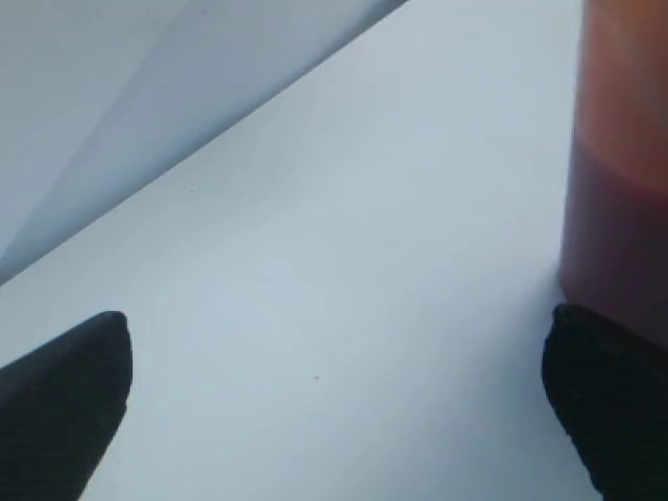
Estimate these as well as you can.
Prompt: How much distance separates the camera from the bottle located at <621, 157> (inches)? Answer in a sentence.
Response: Looking through the camera, the bottle located at <621, 157> is about 5.2 in away.

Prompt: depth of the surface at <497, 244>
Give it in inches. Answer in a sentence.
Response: Seen from the camera, the surface at <497, 244> lies at a depth of 9.1 in.

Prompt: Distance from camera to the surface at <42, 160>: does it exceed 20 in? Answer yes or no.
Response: No

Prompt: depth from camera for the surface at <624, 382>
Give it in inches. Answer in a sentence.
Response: The surface at <624, 382> lies at roughly 3.2 in from the camera.

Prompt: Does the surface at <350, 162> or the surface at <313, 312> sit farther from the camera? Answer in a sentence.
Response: Depth comparison of the surface at <350, 162> and the surface at <313, 312>: the farther is the surface at <350, 162>.

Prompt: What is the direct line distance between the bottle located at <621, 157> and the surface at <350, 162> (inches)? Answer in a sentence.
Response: The 3D distance between the bottle located at <621, 157> and the surface at <350, 162> comes to 7.0 in.

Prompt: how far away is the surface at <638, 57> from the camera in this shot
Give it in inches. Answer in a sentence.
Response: From where the picture was taken, the surface at <638, 57> is about 4.5 in away.

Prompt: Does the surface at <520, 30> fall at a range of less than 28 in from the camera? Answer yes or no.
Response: Yes

